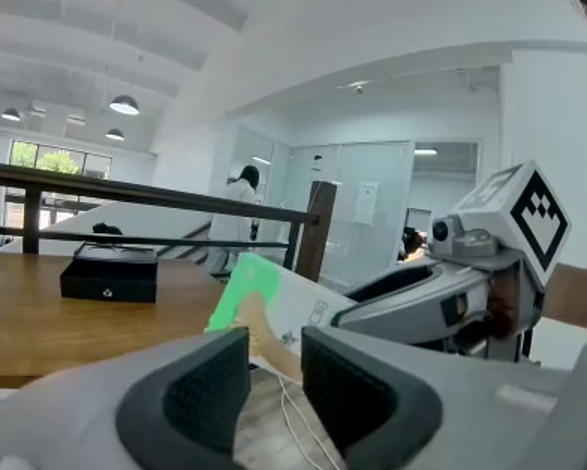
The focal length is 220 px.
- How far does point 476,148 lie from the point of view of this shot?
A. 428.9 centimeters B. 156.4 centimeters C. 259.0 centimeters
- C
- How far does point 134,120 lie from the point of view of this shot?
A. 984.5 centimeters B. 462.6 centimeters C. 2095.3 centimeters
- B
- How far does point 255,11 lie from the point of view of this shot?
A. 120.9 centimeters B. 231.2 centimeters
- B
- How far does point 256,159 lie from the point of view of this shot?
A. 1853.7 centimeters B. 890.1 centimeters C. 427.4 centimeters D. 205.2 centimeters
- C
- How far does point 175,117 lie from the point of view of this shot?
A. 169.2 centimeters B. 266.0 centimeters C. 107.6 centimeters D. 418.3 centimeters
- D
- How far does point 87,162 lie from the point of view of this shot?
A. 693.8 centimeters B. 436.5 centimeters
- B
